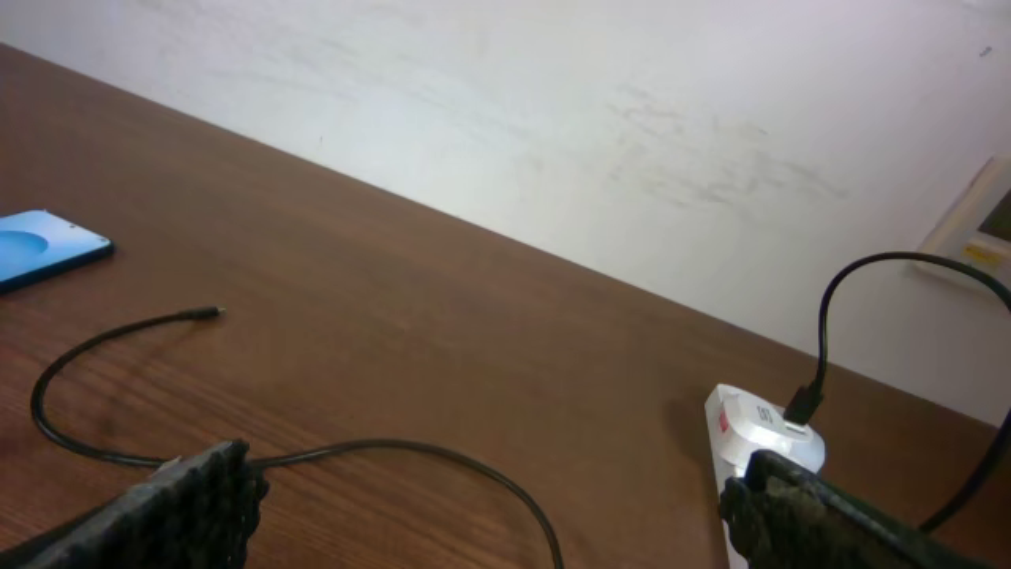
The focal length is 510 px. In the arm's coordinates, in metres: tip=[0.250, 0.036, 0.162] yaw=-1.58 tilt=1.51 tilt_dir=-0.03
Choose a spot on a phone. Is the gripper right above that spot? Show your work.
Phone: at (48, 245)
Spot straight below the gripper: below the picture
Offset right in the picture ≈ -0.287 m
Offset up in the picture ≈ 0.257 m
Picture right, in the arm's axes = (cos(yaw), sin(yaw)) = (cos(-1.58), sin(-1.58)) = (-0.009, -1.000)
Picture up, in the arm's axes = (-sin(yaw), cos(yaw)) = (1.000, -0.009)
Move = offset right × picture right + offset up × picture up = -0.287 × (-0.009, -1.000) + 0.257 × (1.000, -0.009) = (0.260, 0.285) m
Target = tip + move = (0.250, 0.036) + (0.260, 0.285) = (0.510, 0.321) m
Length of the move = √(0.260² + 0.285²) = 0.386 m
Lined up (within 0.02 m)? 0.386 ≥ 0.02, so no
